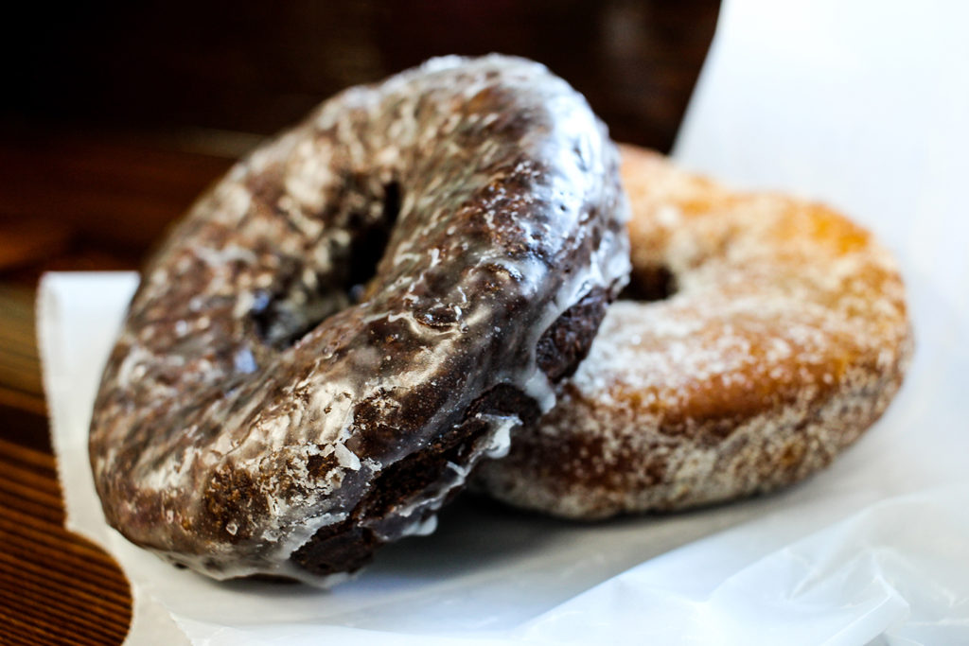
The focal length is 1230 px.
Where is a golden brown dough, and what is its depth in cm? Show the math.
Position in the image: (718, 356)
Endpoints: (523, 507), (866, 234)
Size in the image = sqrt((866 - 523)**2 + (507 - 234)**2) = 438 px
Real size ~ 7.0 cm
Distance = focal length * real size / size in the image = 1230 * 7.0 / 438 = 19.7 cm
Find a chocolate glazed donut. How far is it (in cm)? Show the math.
Position in the image: (350, 339)
Endpoints: (132, 540), (582, 103)
Size in the image = sqrt((582 - 132)**2 + (540 - 103)**2) = 627 px
Real size ~ 8.7 cm
Distance = focal length * real size / size in the image = 1230 * 8.7 / 627 = 17.1 cm
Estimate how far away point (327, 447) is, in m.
0.158
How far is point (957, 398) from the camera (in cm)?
21.6
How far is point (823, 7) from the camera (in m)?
0.241
